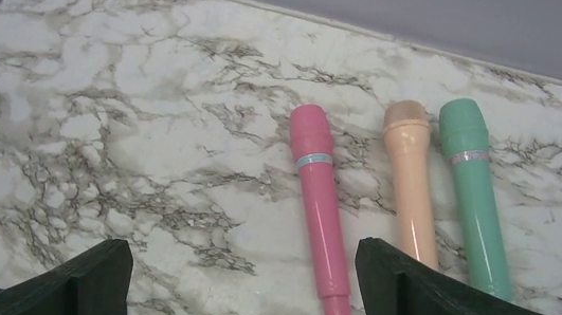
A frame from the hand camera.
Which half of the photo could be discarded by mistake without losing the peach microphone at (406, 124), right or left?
left

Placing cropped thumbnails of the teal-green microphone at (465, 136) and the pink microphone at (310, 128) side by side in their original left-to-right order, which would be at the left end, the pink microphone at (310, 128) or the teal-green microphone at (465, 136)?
the pink microphone

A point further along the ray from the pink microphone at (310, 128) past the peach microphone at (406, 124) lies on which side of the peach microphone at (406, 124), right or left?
right

